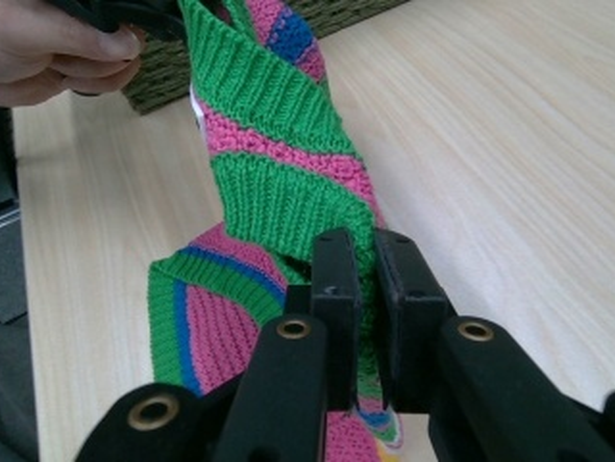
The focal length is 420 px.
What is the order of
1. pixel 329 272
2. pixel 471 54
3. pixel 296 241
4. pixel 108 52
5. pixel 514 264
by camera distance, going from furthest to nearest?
pixel 471 54 → pixel 514 264 → pixel 108 52 → pixel 296 241 → pixel 329 272

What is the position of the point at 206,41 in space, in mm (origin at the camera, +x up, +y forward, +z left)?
(62, 137, 33)

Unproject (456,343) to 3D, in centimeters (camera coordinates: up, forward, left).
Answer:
(-1.8, 6.6, -2.4)

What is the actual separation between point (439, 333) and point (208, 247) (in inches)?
6.60

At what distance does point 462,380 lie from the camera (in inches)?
2.37

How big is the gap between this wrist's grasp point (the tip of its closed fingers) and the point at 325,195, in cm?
2.7

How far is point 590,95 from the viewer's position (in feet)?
0.914

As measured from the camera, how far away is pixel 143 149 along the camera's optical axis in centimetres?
33.0

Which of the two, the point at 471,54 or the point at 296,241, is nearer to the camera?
the point at 296,241

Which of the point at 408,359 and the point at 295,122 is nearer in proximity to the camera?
the point at 408,359

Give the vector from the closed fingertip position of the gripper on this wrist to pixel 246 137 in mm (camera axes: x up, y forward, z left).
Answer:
(38, 28, 32)

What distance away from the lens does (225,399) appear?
0.212ft

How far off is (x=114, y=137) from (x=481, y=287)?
11.74 inches

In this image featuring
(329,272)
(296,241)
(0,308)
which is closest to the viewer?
(329,272)

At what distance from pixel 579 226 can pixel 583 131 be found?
0.074m

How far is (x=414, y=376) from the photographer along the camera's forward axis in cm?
7.7

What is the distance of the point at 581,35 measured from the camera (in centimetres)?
31.1

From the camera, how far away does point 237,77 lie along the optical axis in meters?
0.139

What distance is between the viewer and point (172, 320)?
0.681 ft

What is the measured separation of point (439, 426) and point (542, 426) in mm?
26

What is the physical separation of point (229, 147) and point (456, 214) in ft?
0.523

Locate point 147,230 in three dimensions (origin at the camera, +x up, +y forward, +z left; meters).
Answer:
(0.001, 0.286, 0.109)

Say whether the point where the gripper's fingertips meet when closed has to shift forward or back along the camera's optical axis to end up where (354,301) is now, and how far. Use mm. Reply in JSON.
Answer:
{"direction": "back", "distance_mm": 37}

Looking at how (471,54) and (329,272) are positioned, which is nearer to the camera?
(329,272)

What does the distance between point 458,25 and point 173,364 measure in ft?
1.090

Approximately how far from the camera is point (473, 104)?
0.960ft

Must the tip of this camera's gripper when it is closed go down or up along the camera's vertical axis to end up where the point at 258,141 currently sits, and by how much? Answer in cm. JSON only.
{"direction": "up", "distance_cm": 3.6}
